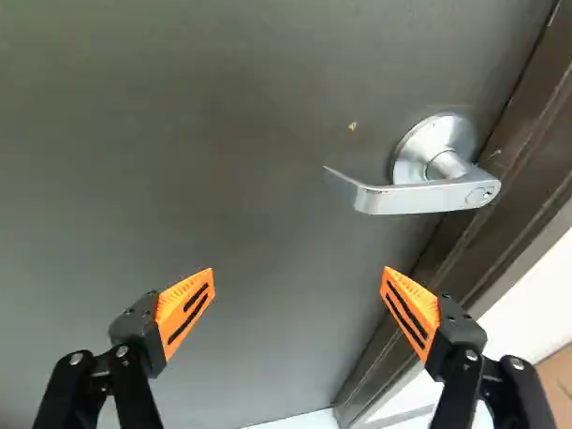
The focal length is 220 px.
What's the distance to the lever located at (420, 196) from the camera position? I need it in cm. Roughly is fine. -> 17
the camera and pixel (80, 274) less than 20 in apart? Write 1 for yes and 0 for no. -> 1
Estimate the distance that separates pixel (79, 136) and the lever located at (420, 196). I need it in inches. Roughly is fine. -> 10
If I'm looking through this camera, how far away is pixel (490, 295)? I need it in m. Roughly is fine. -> 0.25
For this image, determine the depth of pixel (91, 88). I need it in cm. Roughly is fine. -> 15
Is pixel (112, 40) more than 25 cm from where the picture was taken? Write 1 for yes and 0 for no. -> 0
